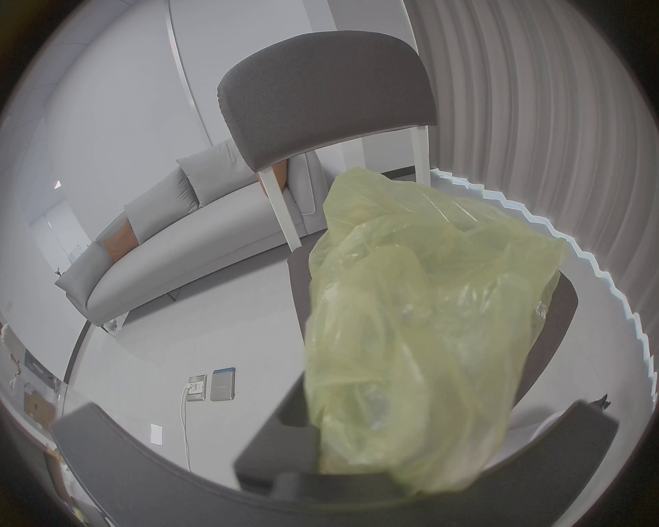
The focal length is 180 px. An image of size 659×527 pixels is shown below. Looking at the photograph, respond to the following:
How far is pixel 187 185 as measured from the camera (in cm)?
103.0

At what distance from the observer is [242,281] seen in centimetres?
103.4

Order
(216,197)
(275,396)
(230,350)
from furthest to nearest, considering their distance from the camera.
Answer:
(216,197) → (230,350) → (275,396)

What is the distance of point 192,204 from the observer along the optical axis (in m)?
1.091

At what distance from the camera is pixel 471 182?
1.249m

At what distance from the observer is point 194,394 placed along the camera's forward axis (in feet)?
1.788

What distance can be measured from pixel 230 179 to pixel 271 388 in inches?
49.05

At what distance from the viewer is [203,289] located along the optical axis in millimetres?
1068

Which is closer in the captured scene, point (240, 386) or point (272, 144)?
point (272, 144)

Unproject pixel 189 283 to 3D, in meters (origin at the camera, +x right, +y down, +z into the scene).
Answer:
(-1.101, 0.145, 1.167)

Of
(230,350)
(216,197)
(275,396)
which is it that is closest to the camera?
(275,396)

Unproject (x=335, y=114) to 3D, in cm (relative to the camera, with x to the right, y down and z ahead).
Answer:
(0.8, -24.2, 23.4)

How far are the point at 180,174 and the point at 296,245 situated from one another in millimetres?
1324

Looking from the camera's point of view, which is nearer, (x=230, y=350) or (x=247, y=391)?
(x=247, y=391)

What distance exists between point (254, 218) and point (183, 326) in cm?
78.7

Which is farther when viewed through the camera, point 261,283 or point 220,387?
point 261,283

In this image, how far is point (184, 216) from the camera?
3.561ft

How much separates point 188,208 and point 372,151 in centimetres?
163.3

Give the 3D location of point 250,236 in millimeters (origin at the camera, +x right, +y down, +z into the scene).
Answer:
(-424, -150, 888)

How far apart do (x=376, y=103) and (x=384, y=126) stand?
44 mm

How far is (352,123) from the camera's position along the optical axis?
248 mm

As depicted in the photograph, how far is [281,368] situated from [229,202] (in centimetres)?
90.8

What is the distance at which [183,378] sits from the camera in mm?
601
